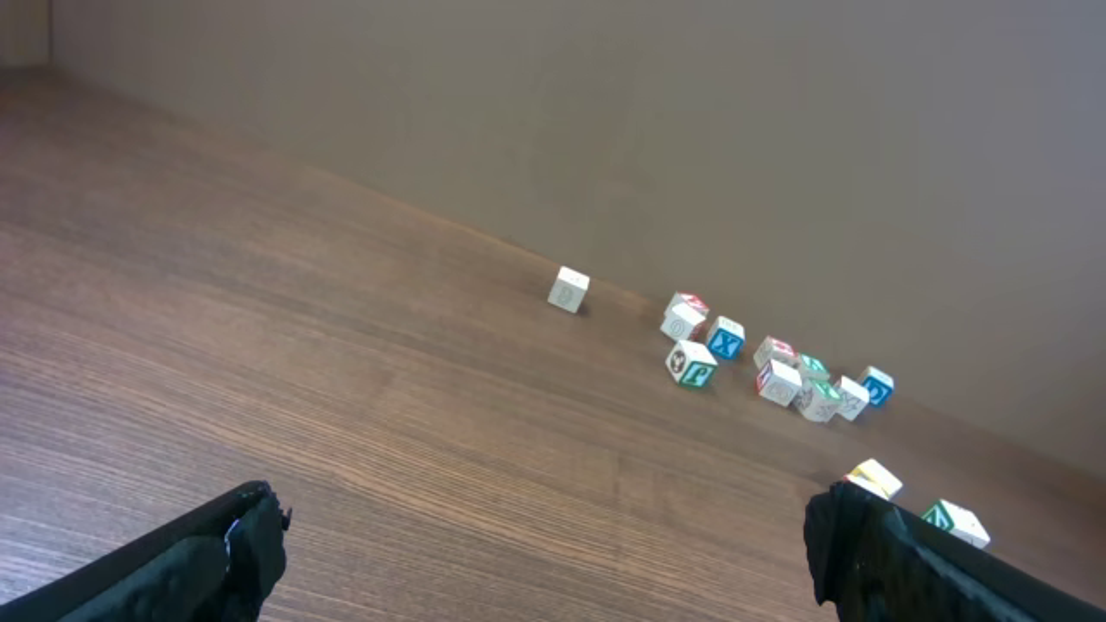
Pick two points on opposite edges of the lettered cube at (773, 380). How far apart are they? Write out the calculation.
True size ≈ 3.8 cm
Endpoints: (759, 373), (796, 391)
Size in pixels = sqrt((796 - 759)^2 + (391 - 373)^2) = 41 px
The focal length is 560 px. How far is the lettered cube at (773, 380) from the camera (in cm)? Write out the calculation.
Depth = focal length * true size / size in pixels = 560 * 3.8 / 41 = 51.9 cm
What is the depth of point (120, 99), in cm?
55.1
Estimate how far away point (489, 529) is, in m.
0.300
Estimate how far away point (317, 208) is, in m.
0.520
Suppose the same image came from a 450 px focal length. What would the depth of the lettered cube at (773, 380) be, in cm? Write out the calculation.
Depth = focal length * true size / size in pixels = 450 * 3.8 / 41 = 41.7 cm
